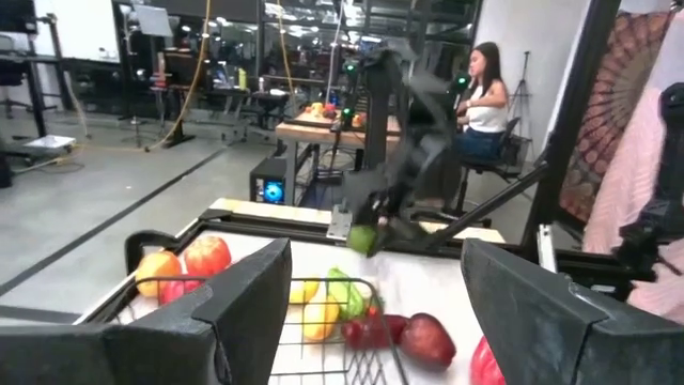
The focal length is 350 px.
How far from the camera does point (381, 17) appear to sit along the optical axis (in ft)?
14.181

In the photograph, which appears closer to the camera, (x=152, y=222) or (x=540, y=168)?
(x=540, y=168)

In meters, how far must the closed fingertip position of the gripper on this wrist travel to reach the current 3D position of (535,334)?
0.049

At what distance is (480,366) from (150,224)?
2.460 meters

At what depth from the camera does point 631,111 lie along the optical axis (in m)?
2.340

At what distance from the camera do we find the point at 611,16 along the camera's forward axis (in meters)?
0.575

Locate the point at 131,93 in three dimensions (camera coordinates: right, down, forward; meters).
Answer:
(-2.500, -1.197, 4.016)

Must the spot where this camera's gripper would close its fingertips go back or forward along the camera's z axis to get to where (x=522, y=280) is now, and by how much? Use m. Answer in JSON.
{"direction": "back", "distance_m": 0.034}

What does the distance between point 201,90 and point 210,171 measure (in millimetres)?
893

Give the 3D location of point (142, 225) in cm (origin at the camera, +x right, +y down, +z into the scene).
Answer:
(-138.6, 20.0, 234.9)

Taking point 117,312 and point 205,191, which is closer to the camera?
point 117,312

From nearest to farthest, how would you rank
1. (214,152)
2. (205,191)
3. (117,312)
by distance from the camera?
(117,312)
(205,191)
(214,152)

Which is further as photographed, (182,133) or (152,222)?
(182,133)

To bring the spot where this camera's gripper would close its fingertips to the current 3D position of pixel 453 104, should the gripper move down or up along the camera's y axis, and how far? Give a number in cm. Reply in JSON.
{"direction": "up", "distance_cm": 14.8}

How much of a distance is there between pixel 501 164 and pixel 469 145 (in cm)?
27.1

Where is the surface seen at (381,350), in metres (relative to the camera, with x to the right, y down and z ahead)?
(0.050, 0.219, 0.491)

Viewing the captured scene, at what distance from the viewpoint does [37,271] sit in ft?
5.878

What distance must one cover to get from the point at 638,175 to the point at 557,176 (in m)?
2.052

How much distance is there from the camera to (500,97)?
8.033 feet

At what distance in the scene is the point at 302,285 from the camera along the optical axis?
0.554 metres

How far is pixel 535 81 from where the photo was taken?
4162 millimetres

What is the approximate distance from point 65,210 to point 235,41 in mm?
2514

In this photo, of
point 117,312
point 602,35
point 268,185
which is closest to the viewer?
point 117,312

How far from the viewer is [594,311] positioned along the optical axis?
0.201ft

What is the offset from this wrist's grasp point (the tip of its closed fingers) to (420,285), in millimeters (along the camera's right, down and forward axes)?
(132, 150, 546)

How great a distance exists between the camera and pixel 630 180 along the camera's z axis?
7.236ft

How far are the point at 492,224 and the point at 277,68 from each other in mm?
2930
